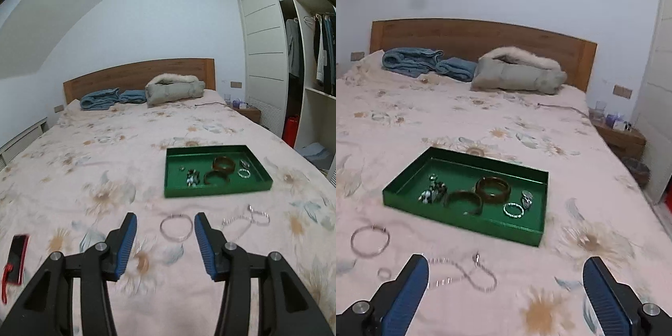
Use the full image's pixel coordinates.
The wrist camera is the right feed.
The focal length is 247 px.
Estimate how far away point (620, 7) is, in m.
1.377
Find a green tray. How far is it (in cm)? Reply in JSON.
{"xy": [460, 222], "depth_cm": 40.8}
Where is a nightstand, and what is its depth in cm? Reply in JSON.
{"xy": [620, 138], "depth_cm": 157.2}
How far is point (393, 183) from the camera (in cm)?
44.8
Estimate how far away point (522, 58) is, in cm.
136.9
